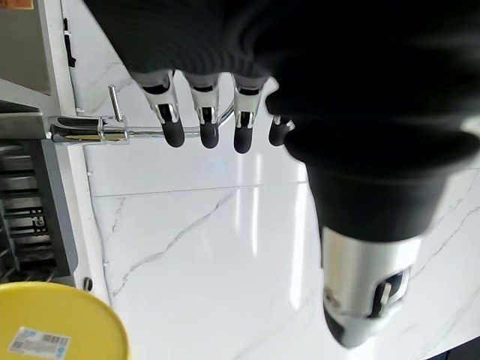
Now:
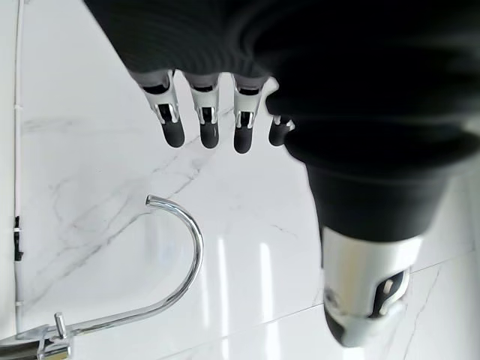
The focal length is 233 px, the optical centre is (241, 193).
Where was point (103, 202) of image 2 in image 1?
hidden
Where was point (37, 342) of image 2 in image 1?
[97, 120]
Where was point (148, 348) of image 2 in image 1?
[195, 178]
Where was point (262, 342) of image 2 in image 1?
[297, 197]
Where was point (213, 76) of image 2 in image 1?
on the gripper
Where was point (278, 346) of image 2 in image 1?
[311, 205]
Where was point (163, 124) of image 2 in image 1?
on the gripper
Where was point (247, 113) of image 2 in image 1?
on the gripper
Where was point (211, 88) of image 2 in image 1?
on the gripper
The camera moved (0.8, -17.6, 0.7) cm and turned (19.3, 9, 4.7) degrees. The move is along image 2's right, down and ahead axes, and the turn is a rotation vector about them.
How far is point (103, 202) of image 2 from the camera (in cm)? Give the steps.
Same point in image 1: hidden, so can't triangulate
Depth ≈ 48.9 cm
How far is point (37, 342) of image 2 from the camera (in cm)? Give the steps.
Same point in image 1: (97, 120)
Lens distortion: small
Corrected for the turn = (97, 120) rotated by (-19.3, -9, -4.7) degrees = (45, 211)
Parallax in y = 211 - 342 = -131 px
Pixels from centre = 211 - 193 = 18 px
Depth = (focal length × move down - pixels from centre × move ahead) / parallax = (233 × (-17.6) - 18 × 0.7) / (-131) = (-4100.8 - 12.6) / (-131) = -4113.4 / (-131) = 31.4 cm
